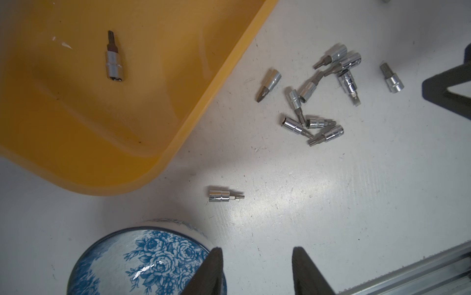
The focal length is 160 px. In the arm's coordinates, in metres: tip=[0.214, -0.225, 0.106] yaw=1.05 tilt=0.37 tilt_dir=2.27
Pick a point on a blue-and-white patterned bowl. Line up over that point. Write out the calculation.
Blue-and-white patterned bowl: pixel (146, 259)
Spot straight below the gripper: (232, 191)
Error right in the image ≈ -0.089 m
Error up in the image ≈ -0.059 m
Image right, in the arm's axes = (cos(yaw), sin(yaw)) = (cos(1.05), sin(1.05)) = (0.498, 0.867)
Image up, in the arm's axes = (-sin(yaw), cos(yaw)) = (-0.867, 0.498)
Move = error right · image right + error up · image up = -0.089 · (0.498, 0.867) + (-0.059) · (-0.867, 0.498) = (0.007, -0.107) m
Target = tip + move = (0.214, -0.225) + (0.007, -0.107) = (0.221, -0.332) m
Distance to move = √(0.007² + (-0.107)²) = 0.107 m
Lined up already (within 0.02 m)? 0.107 ≥ 0.02, so no
